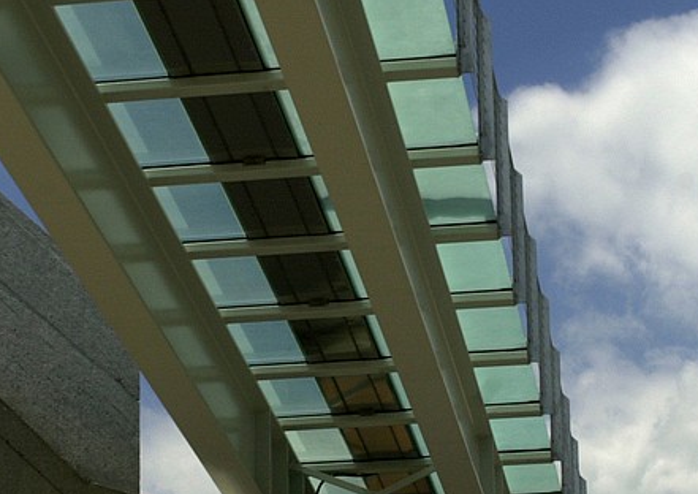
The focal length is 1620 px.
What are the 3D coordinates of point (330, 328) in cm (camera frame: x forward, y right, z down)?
(1626, -19, 82)

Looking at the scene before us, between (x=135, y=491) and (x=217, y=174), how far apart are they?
18.7ft

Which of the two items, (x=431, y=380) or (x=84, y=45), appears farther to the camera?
(x=431, y=380)

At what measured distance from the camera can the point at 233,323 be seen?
16103mm

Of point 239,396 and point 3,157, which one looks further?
point 239,396

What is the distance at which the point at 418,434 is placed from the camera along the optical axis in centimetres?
1906

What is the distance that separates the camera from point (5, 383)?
581 inches

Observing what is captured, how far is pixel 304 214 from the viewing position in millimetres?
14005

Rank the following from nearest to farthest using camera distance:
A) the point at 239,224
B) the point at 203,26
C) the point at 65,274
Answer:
the point at 203,26 → the point at 239,224 → the point at 65,274

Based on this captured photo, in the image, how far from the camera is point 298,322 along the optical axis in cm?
1618

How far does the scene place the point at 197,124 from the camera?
12.9m

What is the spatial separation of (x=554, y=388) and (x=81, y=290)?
5495 mm

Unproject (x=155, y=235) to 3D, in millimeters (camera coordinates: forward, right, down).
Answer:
(14385, -1719, -107)

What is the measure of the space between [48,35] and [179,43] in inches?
39.8

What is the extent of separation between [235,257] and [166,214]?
34.0 inches

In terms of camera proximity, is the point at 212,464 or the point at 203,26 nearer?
the point at 203,26

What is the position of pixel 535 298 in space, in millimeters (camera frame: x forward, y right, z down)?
(16391, 1873, 518)

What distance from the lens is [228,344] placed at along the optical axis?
16.5m

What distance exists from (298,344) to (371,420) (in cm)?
193

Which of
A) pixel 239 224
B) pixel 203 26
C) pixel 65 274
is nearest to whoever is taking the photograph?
pixel 203 26

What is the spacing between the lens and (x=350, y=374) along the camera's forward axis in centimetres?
1699

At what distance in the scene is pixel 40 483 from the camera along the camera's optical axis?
1473 centimetres

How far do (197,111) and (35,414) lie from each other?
4077mm
